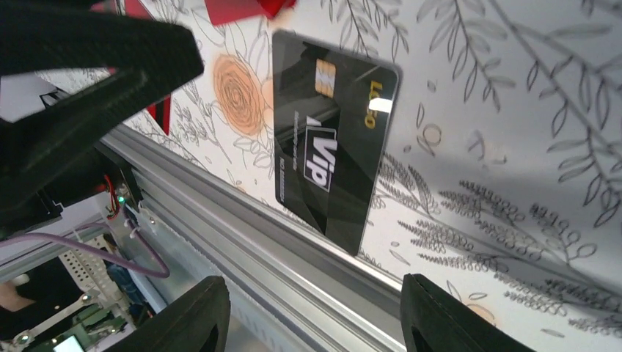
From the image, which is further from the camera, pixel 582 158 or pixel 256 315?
pixel 256 315

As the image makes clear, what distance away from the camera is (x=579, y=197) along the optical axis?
7.3 cm

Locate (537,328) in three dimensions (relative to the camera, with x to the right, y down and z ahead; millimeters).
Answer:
(69, 46, 96)

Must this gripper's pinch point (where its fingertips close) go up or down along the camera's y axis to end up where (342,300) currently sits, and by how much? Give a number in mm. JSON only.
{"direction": "down", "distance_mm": 30}

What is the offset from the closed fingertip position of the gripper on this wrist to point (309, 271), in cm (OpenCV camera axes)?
(-0.4, 2.0, 8.6)

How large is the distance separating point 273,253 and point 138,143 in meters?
0.19

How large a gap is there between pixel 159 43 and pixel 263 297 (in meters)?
0.20

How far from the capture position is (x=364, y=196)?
122 millimetres

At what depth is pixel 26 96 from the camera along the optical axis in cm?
57.2

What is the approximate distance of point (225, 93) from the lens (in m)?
0.16

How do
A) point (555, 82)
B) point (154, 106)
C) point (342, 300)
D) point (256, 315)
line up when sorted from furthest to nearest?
point (256, 315) → point (154, 106) → point (342, 300) → point (555, 82)

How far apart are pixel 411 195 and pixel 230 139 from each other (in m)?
0.11

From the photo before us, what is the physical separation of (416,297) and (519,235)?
0.03 m

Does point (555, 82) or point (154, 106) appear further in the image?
point (154, 106)

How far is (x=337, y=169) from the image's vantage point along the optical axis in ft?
0.41

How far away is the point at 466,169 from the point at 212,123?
0.14 metres

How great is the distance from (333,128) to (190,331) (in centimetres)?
7.9

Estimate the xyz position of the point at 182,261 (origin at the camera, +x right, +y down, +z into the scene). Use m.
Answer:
(-0.147, 0.093, 0.354)

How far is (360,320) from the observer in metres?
0.16

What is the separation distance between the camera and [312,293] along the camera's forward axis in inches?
7.06

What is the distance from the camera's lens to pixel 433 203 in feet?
0.33

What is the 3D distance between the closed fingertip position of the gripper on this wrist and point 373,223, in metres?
0.04

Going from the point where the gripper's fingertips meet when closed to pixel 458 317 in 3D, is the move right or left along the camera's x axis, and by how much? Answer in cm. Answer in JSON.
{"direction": "right", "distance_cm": 2.8}

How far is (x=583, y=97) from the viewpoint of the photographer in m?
0.07

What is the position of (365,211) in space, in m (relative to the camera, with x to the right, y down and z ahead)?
(0.021, 0.013, 0.125)

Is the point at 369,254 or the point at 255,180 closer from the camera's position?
the point at 369,254

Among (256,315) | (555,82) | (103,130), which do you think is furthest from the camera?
(256,315)
